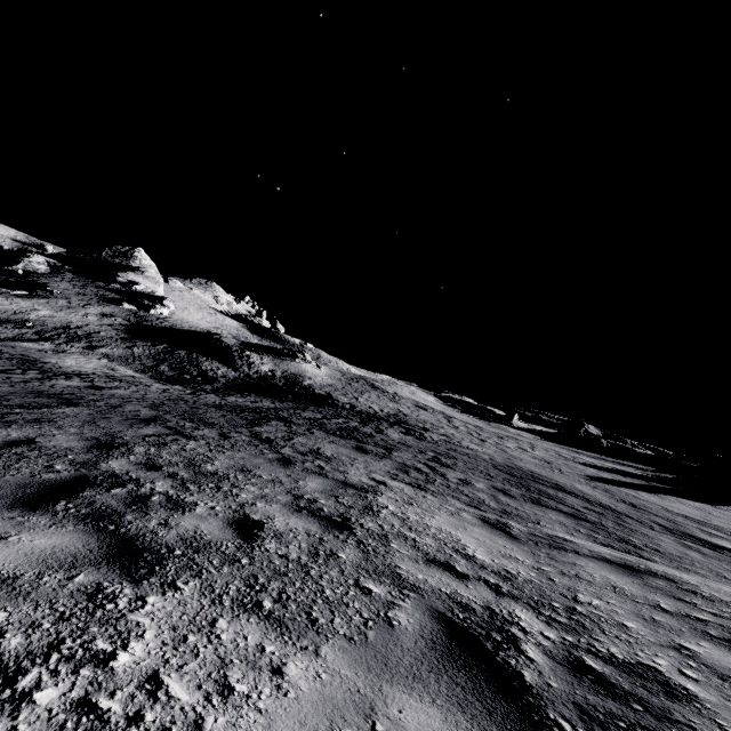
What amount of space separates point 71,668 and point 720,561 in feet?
35.4

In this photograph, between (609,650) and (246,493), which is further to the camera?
(246,493)

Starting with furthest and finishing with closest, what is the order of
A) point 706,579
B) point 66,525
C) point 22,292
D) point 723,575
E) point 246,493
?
point 22,292
point 723,575
point 706,579
point 246,493
point 66,525

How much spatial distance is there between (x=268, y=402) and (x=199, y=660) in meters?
21.0

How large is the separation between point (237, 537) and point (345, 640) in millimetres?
1612

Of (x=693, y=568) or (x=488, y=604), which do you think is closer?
(x=488, y=604)

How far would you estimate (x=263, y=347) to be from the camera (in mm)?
48312

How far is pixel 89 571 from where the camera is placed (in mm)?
2338

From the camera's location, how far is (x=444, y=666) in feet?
6.82

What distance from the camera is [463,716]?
68.2 inches

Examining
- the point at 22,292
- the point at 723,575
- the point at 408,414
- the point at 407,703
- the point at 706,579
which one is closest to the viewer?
the point at 407,703

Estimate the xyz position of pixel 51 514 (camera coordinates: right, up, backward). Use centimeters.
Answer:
(-271, -129, -316)

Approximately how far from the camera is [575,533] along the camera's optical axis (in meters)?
7.09

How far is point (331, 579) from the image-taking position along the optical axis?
9.43 feet

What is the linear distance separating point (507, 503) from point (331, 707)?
25.9 ft

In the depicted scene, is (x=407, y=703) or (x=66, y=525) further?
(x=66, y=525)

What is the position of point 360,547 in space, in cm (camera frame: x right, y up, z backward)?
(-5, -182, -364)

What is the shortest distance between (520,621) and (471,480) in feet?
25.8

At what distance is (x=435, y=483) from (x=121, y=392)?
40.5 feet

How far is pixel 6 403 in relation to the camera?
8.29 meters

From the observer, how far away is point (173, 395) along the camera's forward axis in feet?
52.6

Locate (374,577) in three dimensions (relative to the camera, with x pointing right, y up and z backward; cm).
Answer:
(7, -176, -304)

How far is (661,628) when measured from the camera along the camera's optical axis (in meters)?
3.10
